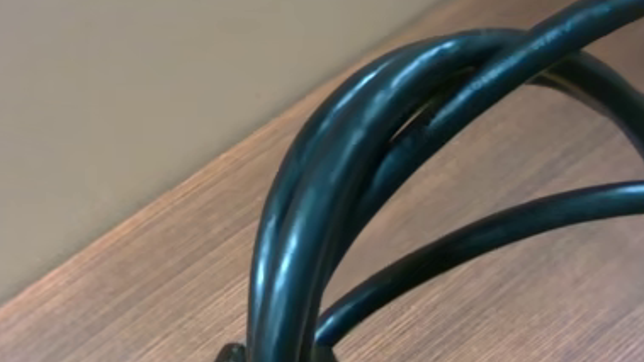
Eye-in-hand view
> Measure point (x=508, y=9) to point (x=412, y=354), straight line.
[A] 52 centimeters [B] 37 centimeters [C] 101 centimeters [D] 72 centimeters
[B] 37 centimeters
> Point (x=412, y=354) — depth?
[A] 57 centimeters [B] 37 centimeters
[B] 37 centimeters
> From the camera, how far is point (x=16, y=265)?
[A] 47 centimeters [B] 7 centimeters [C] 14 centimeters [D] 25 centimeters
[A] 47 centimeters
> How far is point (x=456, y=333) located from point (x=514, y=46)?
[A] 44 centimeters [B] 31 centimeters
[B] 31 centimeters
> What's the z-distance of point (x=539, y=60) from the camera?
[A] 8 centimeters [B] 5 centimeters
[A] 8 centimeters
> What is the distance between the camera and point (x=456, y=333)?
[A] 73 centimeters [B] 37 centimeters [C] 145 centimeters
[B] 37 centimeters
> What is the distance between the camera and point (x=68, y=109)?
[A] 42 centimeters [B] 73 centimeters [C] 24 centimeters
[A] 42 centimeters
